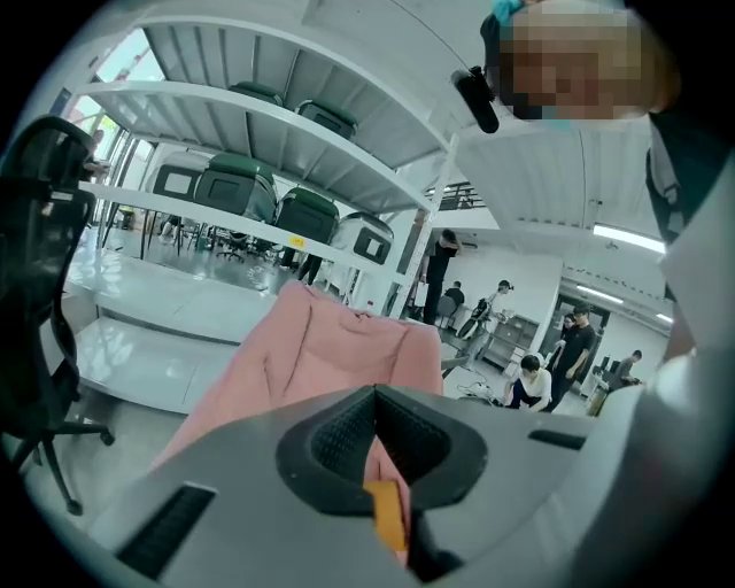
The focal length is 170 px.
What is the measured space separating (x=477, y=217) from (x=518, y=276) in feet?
6.027

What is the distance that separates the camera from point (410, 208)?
3.158 feet

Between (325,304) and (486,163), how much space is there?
278.4cm

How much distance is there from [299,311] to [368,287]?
0.745 meters

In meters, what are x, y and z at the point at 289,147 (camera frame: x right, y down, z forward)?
(-0.387, -0.700, 0.637)

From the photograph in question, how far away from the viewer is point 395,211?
1.112 m

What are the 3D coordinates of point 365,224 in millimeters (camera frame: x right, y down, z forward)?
(-30, -356, 847)

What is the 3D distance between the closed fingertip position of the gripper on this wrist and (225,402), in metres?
0.447

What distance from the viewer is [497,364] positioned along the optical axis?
335.8cm

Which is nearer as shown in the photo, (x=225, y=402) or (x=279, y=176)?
(x=225, y=402)

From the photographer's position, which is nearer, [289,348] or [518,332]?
[289,348]

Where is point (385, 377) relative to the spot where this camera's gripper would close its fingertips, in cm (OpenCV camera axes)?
(4.2, 24.8, 49.2)

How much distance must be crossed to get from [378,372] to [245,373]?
16.98 inches

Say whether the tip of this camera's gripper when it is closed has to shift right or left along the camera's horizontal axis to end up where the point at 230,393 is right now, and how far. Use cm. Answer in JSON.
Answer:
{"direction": "left", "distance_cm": 35.3}

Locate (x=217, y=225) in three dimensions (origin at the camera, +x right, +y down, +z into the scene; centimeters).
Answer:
(-49.6, -22.3, 43.3)

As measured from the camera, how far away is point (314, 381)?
55.2cm

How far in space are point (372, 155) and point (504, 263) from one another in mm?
4291

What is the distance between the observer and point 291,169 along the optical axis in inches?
34.45

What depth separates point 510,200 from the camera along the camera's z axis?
2290mm

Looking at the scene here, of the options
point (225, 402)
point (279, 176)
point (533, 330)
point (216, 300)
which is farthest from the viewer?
point (533, 330)

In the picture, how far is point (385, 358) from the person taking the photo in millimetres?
621

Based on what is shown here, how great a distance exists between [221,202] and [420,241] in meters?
0.924

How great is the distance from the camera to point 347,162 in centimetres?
69.3

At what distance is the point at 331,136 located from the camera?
0.519 meters

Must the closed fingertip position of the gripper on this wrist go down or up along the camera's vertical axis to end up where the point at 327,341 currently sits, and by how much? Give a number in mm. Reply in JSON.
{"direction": "down", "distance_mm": 114}

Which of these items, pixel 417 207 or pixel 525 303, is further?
pixel 525 303

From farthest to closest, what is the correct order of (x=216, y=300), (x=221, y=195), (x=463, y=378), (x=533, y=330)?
(x=533, y=330)
(x=463, y=378)
(x=216, y=300)
(x=221, y=195)
